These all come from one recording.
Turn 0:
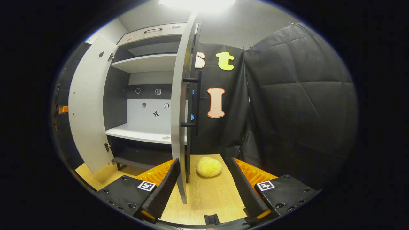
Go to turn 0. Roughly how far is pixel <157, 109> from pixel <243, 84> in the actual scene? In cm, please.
85.6
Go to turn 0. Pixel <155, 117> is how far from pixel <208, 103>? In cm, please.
51.6
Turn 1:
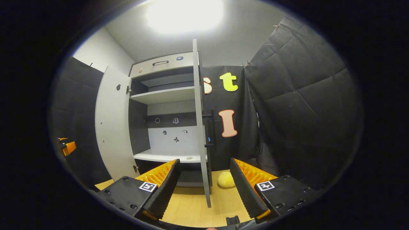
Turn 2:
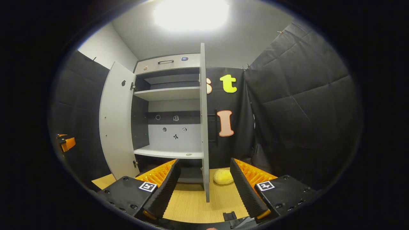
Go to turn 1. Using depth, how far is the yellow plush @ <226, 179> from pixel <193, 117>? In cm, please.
58.3
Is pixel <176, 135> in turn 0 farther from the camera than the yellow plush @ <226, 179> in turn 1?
nope
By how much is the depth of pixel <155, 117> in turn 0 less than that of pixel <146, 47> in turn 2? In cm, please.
60.4
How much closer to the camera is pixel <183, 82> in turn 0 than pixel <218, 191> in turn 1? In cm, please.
36.4
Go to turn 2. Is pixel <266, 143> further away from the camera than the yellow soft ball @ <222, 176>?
yep
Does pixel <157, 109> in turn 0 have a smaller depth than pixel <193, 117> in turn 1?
yep
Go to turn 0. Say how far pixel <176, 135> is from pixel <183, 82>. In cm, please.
10.2
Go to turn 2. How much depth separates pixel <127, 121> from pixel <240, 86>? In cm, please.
69.2
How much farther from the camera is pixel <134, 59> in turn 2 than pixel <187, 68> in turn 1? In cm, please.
94.2
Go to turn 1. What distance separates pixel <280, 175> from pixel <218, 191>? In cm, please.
58.4
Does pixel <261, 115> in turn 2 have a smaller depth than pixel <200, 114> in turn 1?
nope
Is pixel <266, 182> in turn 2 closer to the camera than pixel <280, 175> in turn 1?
yep
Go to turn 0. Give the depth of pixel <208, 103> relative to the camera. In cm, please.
97.7
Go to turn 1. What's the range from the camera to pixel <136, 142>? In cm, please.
58.7
